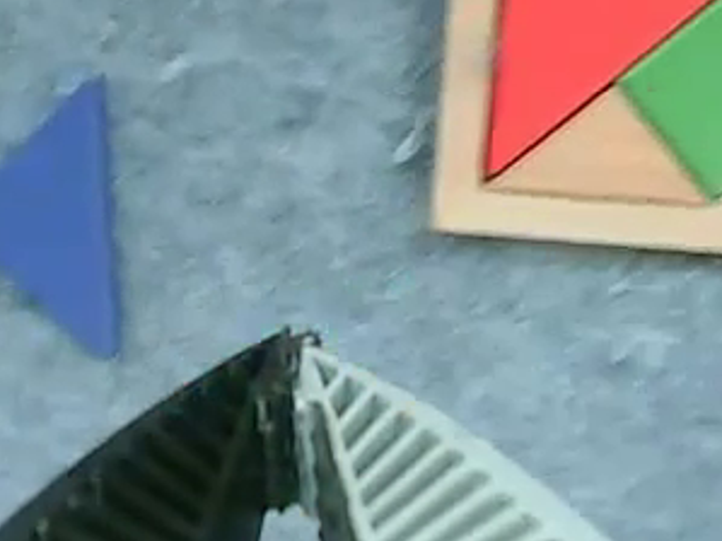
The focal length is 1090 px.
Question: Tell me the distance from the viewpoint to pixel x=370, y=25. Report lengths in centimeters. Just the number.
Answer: 22.6

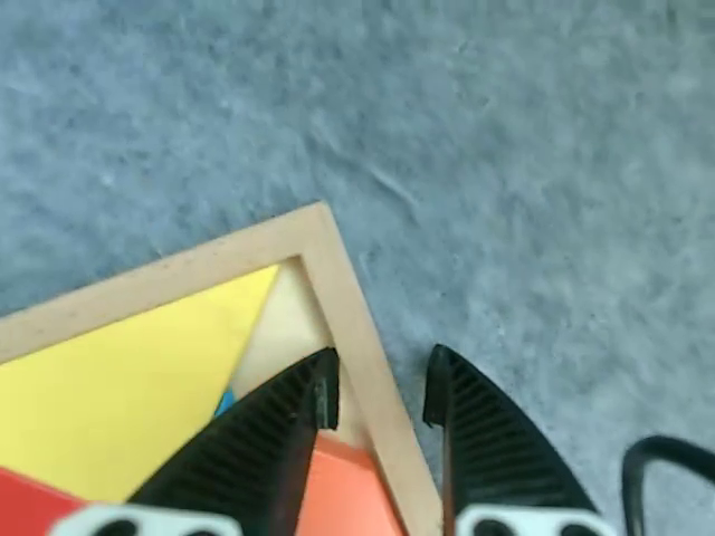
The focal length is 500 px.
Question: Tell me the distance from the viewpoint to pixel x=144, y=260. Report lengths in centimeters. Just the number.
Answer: 11.8

